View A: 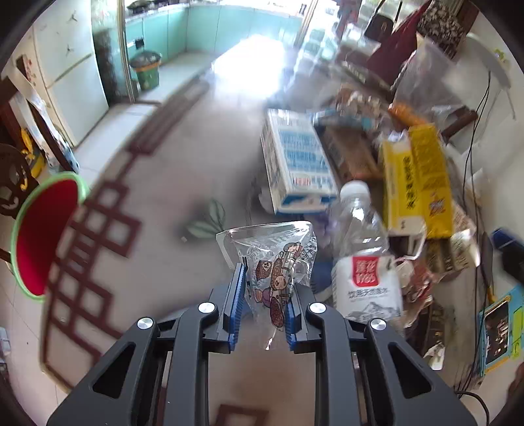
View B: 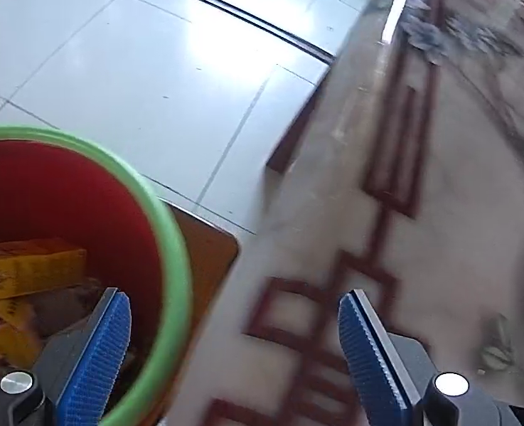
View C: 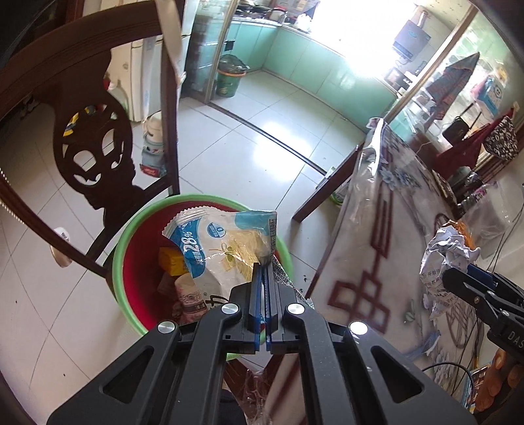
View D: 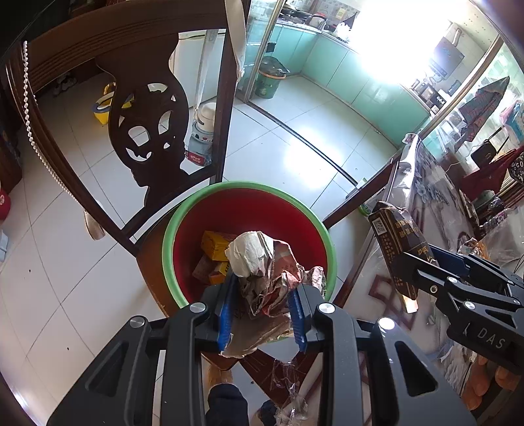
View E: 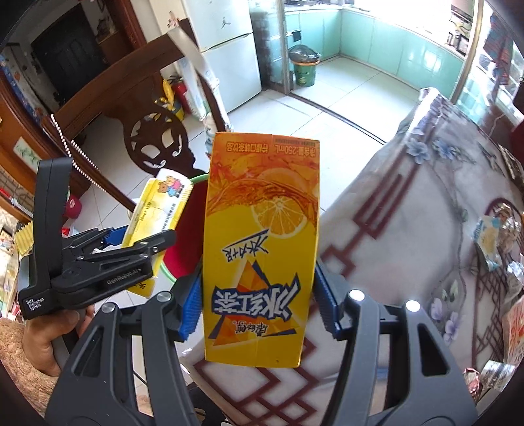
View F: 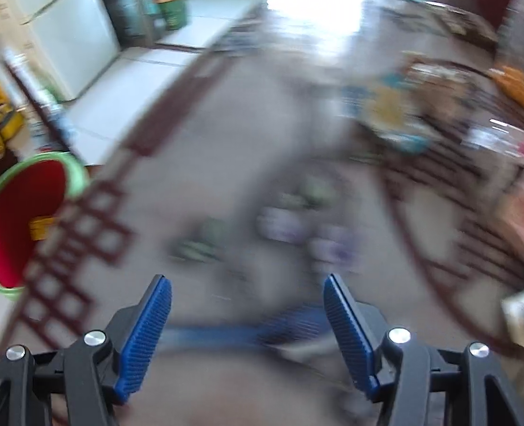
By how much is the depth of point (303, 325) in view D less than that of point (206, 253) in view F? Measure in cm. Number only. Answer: 16.0
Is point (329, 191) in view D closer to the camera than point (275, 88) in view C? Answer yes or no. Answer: yes
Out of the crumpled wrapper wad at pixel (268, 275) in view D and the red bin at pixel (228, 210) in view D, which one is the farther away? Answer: red bin
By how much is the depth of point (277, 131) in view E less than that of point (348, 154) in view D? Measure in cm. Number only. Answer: 21.5
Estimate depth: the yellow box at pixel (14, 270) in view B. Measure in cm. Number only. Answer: 34.0
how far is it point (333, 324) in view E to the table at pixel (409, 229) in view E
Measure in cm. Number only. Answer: 23.2
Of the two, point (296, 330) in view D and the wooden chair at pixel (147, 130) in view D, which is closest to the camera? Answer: point (296, 330) in view D
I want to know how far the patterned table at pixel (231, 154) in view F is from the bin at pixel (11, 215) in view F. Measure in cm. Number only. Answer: 45.0
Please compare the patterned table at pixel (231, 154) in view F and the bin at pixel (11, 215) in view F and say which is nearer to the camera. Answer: patterned table
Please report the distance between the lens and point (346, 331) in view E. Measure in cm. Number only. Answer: 6.1
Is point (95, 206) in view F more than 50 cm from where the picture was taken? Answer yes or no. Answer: no
